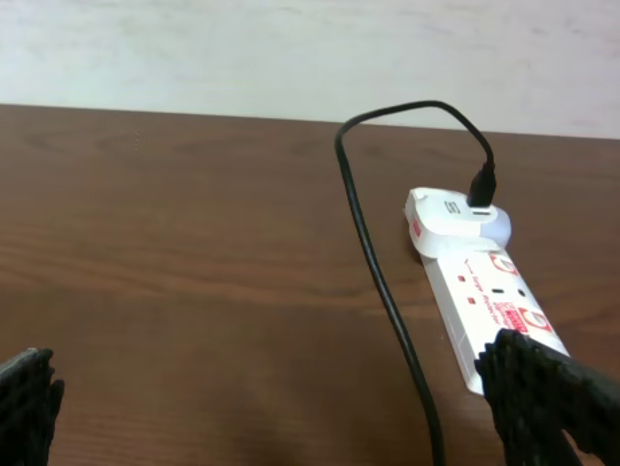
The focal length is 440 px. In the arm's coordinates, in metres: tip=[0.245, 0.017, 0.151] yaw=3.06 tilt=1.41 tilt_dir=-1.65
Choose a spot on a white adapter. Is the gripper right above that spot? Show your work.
White adapter: at (460, 235)
Spot straight below the gripper: below the picture
Gap right in the picture ~ 0.152 m
Gap up in the picture ~ 0.202 m
Picture right, in the arm's axes = (cos(yaw), sin(yaw)) = (cos(3.06), sin(3.06)) = (-0.997, 0.082)
Picture up, in the arm's axes = (-sin(yaw), cos(yaw)) = (-0.082, -0.997)
Move = gap right * picture right + gap up * picture up = 0.152 * (-0.997, 0.082) + 0.202 * (-0.082, -0.997) = (-0.168, -0.189) m
New position = tip + move = (0.245, 0.017) + (-0.168, -0.189) = (0.077, -0.172) m
Distance to move = sqrt((-0.168)**2 + (-0.189)**2) = 0.253 m
Lined up (within 0.02 m)? 0.253 >= 0.02, so no
